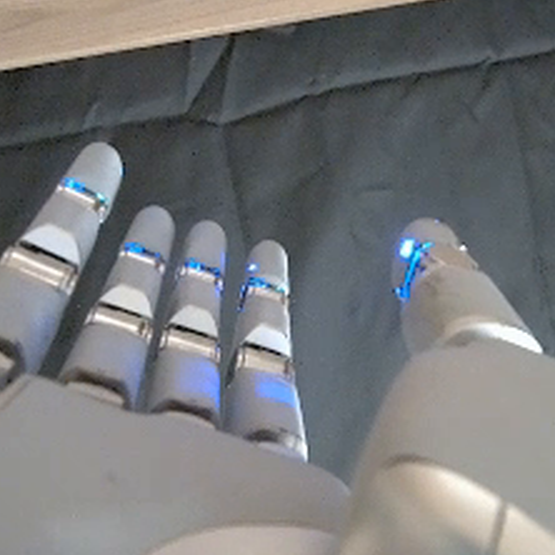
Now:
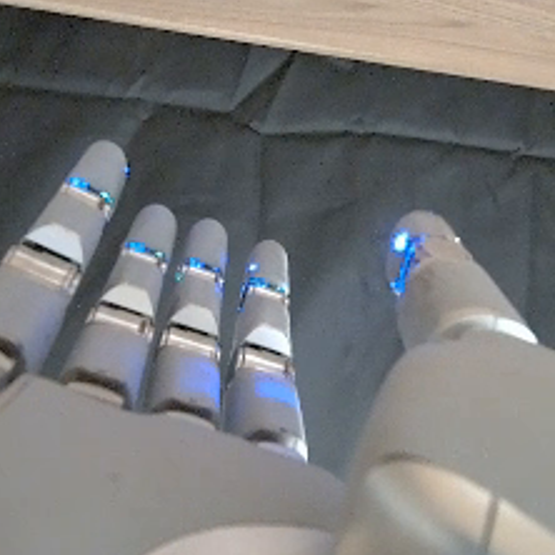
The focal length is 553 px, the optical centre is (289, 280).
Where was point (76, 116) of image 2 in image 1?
[42, 160]
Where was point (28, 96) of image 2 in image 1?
out of view
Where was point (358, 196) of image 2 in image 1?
[331, 156]
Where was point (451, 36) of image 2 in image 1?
out of view
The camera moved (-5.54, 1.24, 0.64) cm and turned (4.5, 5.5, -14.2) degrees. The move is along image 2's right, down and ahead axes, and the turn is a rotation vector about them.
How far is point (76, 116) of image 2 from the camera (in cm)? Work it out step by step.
Match in image 1: (42, 160)
Lens distortion: small, but non-square pixels can throw off triangulation
Depth by eye ≈ 45.2 cm
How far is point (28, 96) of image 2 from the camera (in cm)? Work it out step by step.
Match in image 1: out of view, so can't triangulate
Depth by eye ≈ 44.5 cm
